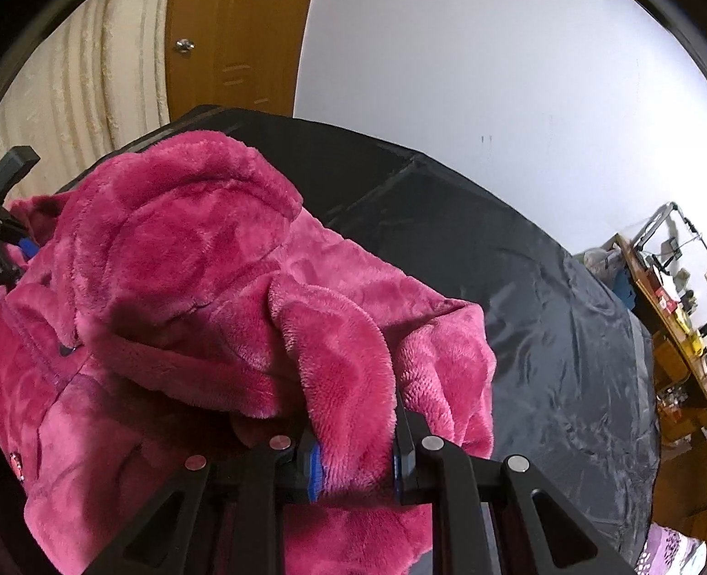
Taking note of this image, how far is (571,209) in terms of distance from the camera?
3.873 ft

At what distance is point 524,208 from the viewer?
4.373 ft

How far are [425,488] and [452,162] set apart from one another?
62.51 inches

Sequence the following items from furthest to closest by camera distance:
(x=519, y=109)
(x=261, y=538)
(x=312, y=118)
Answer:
(x=312, y=118)
(x=519, y=109)
(x=261, y=538)

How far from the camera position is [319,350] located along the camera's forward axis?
0.093 meters

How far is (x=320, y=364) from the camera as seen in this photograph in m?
0.090

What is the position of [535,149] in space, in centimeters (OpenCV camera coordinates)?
(91.6, -73.6, 109.8)

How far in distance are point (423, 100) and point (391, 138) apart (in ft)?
0.975

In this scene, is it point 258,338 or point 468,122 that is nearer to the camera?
point 258,338

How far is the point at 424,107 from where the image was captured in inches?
48.12

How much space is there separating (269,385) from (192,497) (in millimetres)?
57

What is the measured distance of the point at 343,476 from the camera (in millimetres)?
71

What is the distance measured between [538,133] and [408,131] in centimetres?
69.5

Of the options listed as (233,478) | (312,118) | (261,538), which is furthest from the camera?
(312,118)

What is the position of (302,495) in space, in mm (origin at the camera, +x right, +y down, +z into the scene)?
(-14, 54, 59)

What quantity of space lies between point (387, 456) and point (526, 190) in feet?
5.321

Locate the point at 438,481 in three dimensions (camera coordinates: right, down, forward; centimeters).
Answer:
(2.3, 5.1, 5.9)

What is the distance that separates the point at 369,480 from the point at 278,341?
61 mm

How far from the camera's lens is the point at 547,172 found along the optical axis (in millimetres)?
1139

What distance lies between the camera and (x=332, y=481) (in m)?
0.070

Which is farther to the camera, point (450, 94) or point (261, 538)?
point (450, 94)

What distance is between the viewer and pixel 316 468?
68 millimetres

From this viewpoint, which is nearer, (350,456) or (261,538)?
(261,538)
